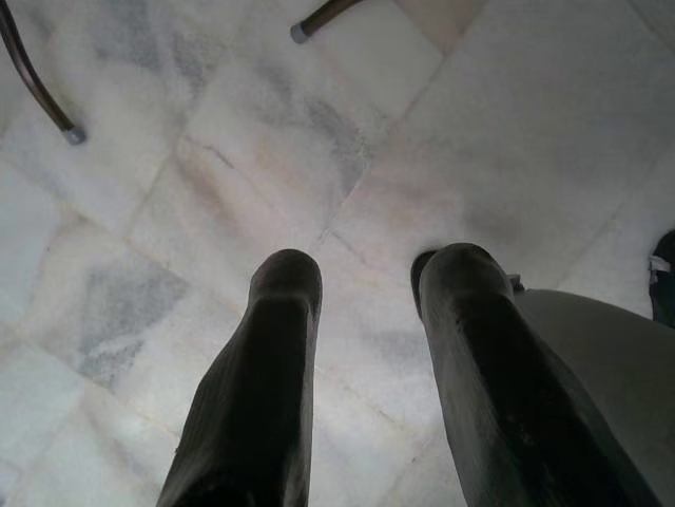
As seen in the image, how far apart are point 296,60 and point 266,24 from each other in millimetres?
65

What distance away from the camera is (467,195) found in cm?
56.6

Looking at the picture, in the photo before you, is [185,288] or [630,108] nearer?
[630,108]

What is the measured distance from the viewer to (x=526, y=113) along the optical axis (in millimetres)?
548

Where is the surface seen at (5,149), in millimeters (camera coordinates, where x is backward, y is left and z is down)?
(-649, 509, -157)

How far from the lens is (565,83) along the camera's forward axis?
0.540 metres

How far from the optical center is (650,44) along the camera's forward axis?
1.724 feet

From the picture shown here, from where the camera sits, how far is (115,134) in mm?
622

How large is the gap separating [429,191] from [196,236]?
0.334 metres

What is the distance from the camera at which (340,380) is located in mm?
611

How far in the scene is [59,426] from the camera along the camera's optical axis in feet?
2.217

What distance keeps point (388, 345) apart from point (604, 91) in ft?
1.405

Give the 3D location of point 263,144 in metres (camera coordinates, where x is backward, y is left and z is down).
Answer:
(-0.596, 0.108, -0.151)

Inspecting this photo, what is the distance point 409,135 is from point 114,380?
568mm

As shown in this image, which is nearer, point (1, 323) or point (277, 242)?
point (277, 242)

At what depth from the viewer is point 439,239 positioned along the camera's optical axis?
575mm

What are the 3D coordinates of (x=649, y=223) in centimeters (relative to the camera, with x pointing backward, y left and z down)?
(-54.2, -39.1, -3.7)

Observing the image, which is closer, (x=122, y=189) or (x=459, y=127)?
(x=459, y=127)

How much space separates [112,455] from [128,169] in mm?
442

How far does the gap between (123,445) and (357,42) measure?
2.248 ft

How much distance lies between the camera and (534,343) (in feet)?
0.215
